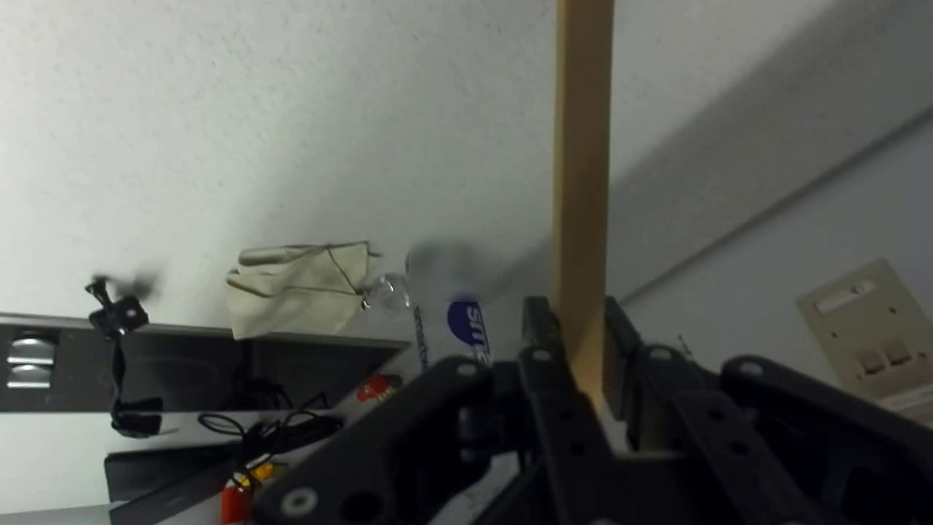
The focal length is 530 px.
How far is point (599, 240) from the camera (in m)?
0.145
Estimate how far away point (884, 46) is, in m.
0.416
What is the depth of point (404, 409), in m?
0.106
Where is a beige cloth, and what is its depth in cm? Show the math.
Location: (293, 283)
Edges: (227, 294), (363, 286)
Span in pixels = sqrt((363 - 227)^2 + (294 - 286)^2) = 136 px
Actual span: about 15.1 cm
Distance from the camera = focal length * actual span / span in pixels = 530 * 15.1 / 136 = 58.8 cm
